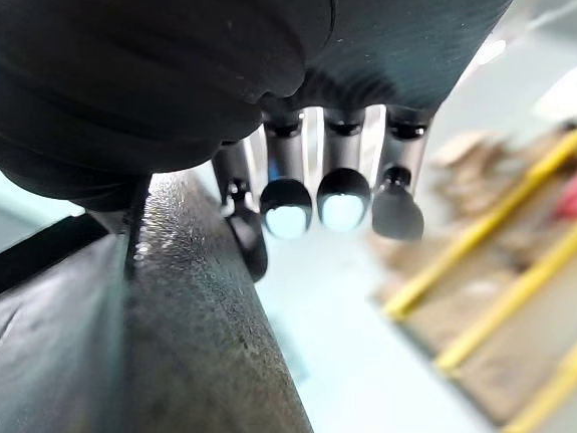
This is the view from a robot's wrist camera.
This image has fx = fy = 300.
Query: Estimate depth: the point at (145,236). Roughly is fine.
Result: 6 centimetres
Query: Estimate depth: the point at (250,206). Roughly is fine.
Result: 13 centimetres
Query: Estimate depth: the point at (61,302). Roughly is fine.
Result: 7 centimetres
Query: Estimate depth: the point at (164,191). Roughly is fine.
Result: 9 centimetres
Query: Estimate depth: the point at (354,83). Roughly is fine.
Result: 9 centimetres
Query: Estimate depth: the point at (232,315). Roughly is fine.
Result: 7 centimetres
